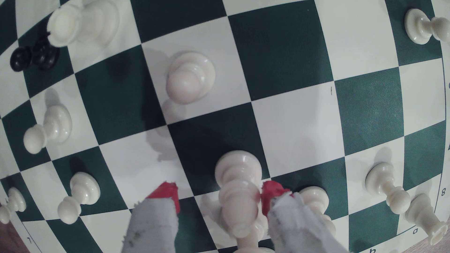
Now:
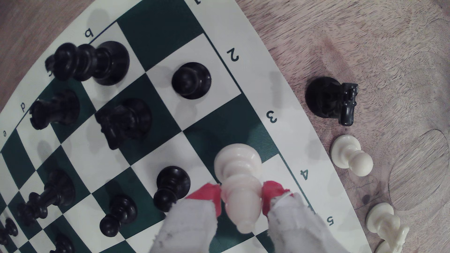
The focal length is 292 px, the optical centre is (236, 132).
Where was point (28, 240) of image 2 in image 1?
out of view
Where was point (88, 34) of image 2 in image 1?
out of view
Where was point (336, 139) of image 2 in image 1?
out of view
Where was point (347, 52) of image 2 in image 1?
out of view
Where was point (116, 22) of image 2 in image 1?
out of view
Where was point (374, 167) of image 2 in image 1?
out of view
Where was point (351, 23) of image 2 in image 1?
out of view
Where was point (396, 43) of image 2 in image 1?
out of view
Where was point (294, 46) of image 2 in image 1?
out of view
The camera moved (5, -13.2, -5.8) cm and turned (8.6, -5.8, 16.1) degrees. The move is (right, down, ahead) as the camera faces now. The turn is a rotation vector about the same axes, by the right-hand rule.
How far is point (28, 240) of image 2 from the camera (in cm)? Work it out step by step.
Same point in image 1: out of view, so can't triangulate
Depth ≈ 17.3 cm
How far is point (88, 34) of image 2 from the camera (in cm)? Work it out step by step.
Same point in image 1: out of view, so can't triangulate
Depth ≈ 14.2 cm
